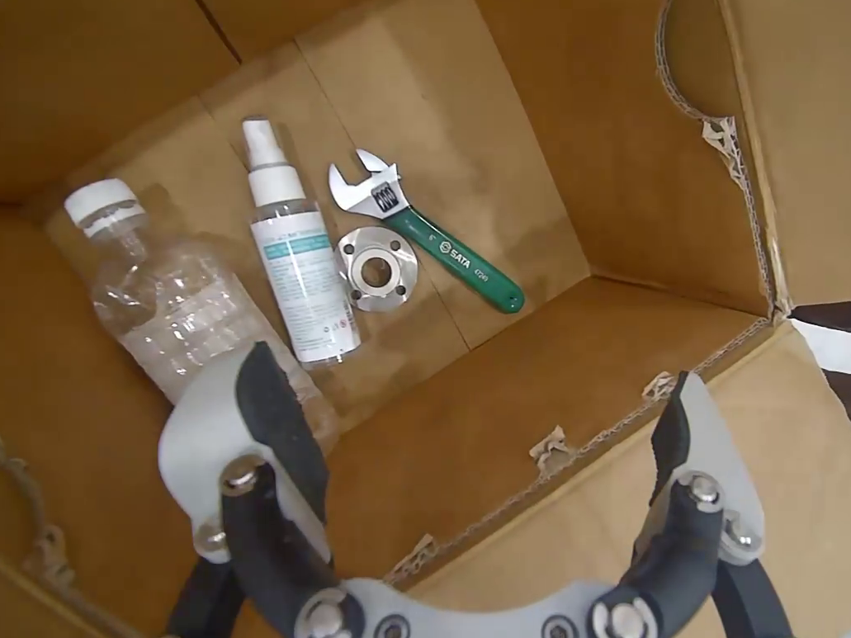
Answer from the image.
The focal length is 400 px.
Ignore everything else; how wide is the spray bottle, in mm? about 41 millimeters
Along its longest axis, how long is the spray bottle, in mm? about 144 millimeters
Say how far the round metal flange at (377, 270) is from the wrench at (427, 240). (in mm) about 39 millimeters
